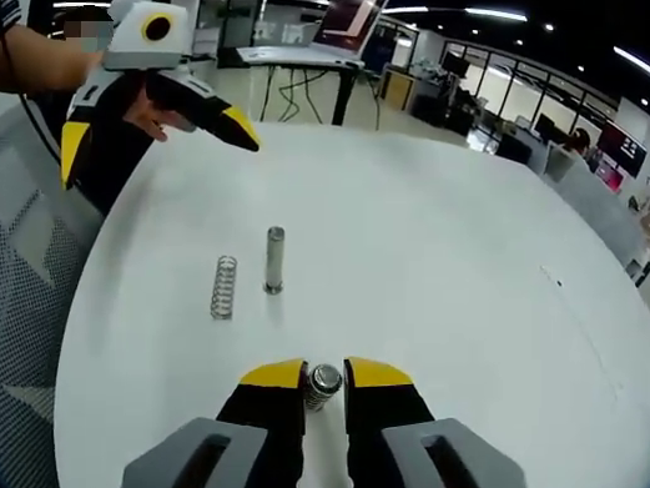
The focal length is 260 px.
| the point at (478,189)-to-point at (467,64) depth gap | 318cm |
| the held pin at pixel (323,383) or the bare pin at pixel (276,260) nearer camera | The held pin |
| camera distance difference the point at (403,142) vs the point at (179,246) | 35cm |
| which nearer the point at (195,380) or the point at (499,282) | The point at (195,380) |
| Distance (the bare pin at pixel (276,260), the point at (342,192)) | 18cm |
